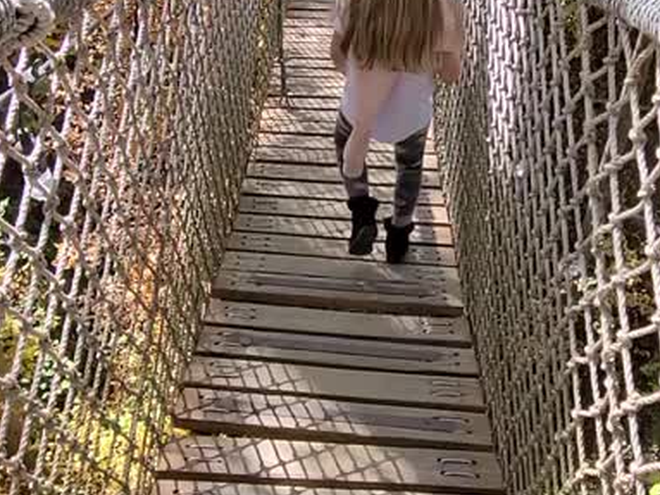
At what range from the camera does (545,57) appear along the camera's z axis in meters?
1.61

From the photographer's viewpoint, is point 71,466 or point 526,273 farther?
point 526,273

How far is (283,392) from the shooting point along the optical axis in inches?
76.9

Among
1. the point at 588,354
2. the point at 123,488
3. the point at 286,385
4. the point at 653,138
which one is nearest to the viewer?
the point at 588,354

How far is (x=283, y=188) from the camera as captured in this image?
9.00 feet

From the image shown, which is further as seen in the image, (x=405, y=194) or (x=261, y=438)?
(x=405, y=194)

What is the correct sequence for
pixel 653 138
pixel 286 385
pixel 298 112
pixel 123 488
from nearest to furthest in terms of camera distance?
pixel 123 488 < pixel 286 385 < pixel 298 112 < pixel 653 138

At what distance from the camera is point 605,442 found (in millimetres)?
1318

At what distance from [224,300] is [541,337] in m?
0.93

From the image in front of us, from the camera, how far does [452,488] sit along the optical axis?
177cm

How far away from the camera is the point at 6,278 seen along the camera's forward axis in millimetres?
1097

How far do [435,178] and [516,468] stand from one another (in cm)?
135

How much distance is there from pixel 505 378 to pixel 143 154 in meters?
0.85

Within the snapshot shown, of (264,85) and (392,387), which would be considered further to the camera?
(264,85)

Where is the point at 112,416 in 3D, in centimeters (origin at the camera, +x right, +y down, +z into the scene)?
(-41, 32, 173)

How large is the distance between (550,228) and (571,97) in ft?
0.78

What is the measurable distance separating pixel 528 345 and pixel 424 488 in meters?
0.36

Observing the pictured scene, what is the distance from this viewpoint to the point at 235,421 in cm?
187

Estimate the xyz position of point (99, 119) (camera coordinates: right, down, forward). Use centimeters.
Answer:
(-35, -19, 138)

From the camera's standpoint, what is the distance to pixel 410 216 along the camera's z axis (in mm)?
2376

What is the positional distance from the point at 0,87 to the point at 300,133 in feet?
12.2

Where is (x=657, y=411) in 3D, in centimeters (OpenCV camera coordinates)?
(182, 91, 490)

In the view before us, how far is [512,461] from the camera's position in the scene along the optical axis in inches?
69.2
